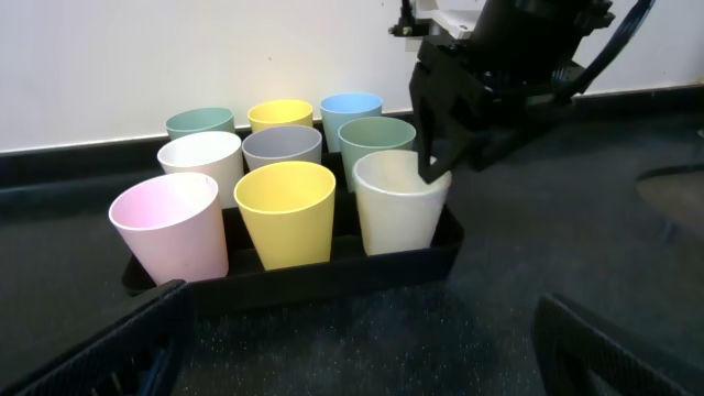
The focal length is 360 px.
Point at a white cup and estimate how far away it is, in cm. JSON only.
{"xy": [399, 202], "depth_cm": 25.0}
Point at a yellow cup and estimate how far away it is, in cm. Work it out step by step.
Location: (284, 191)
Opposite edges: (281, 163), (296, 265)
Size in pixels = √((296 − 281)² + (265 − 163)²) = 103 px
Real size ≈ 8.2 cm
Depth = focal length × real size ÷ size in pixels = 360 × 8.2 ÷ 103 = 28.7 cm
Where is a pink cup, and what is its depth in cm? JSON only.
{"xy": [165, 213], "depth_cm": 28.3}
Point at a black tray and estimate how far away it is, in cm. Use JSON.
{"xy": [255, 287], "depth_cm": 26.3}
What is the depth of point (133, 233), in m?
0.227
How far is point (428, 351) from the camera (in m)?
0.242
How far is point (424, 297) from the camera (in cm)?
28.1
